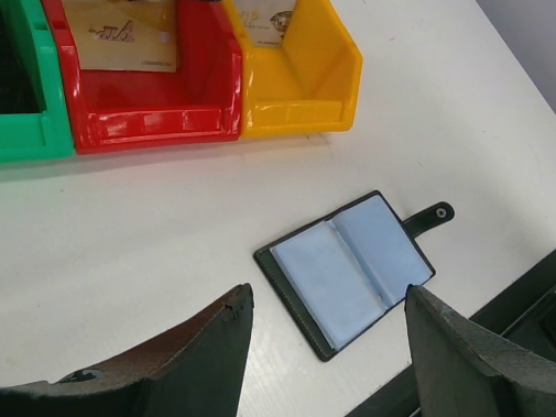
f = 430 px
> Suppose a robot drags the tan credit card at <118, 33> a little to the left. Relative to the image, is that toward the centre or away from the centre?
Away from the centre
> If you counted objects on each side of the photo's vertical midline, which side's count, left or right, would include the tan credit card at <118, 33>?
Left
